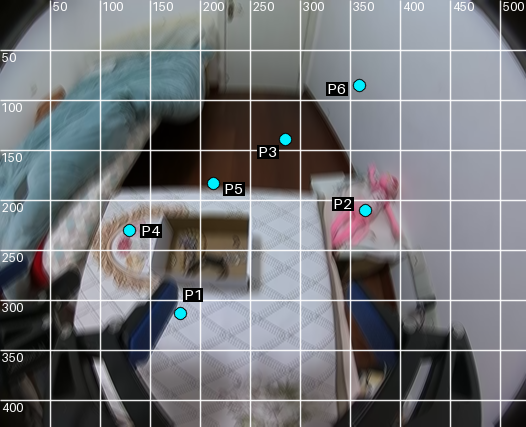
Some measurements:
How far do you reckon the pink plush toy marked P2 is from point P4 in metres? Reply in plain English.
I get 0.822m.
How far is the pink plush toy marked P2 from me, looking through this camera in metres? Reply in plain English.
Maybe 0.757m.
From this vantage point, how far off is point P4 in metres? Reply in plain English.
Looks like 0.415m.
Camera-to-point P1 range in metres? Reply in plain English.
The depth is 0.333m.
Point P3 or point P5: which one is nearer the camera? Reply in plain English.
Going with point P5.
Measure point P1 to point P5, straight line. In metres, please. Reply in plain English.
Roughly 0.859m in a straight line.
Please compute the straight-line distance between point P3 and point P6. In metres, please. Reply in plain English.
About 0.655m.
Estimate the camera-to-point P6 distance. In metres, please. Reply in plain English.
Roughly 0.884m from the viewpoint.
